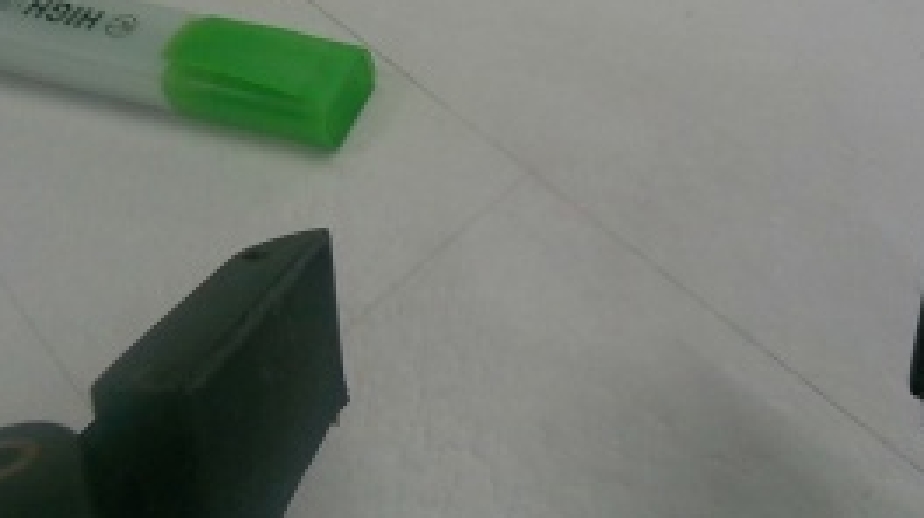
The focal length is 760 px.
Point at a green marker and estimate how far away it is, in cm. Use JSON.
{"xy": [267, 82], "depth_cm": 16.2}
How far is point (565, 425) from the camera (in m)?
0.14
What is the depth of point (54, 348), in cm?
14.7
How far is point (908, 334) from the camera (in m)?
0.14
